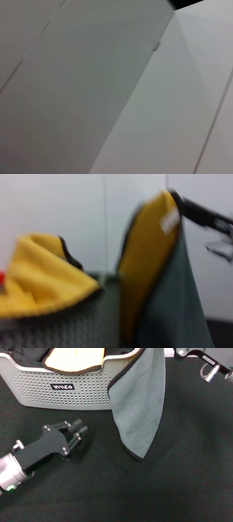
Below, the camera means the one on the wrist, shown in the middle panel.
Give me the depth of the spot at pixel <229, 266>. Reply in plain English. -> It's 81.8 cm away.
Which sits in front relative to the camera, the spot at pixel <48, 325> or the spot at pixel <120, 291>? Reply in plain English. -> The spot at pixel <48, 325> sits closer.
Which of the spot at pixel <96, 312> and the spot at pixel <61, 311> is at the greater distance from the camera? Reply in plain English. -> The spot at pixel <96, 312>, it's more distant.
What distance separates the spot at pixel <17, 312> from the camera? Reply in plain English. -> The camera is 20.4 cm from the spot at pixel <17, 312>.
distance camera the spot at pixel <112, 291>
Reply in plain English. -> 30.5 cm, roughly.
